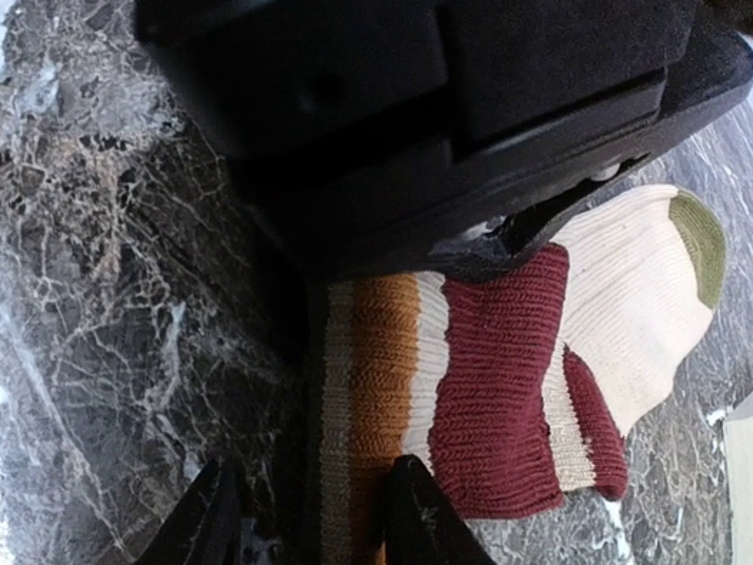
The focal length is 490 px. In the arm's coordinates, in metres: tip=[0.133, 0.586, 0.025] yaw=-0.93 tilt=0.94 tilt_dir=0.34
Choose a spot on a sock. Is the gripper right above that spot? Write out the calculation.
Sock: pixel (514, 381)
Going straight down, the gripper lands at: (310, 500)
Error right in the image ~ 0.049 m
Error up in the image ~ 0.025 m
Image right, in the arm's axes = (cos(yaw), sin(yaw)) = (cos(-0.93), sin(-0.93)) = (0.598, -0.802)
Image up, in the arm's axes = (-sin(yaw), cos(yaw)) = (0.802, 0.598)
Move = error right * image right + error up * image up = 0.049 * (0.598, -0.802) + 0.025 * (0.802, 0.598) = (0.049, -0.024) m
Goal = tip + move = (0.133, 0.586) + (0.049, -0.024) = (0.182, 0.562) m
Distance to move = sqrt(0.049**2 + (-0.024)**2) = 0.055 m
Lined up (within 0.02 m)? 0.055 >= 0.02, so no
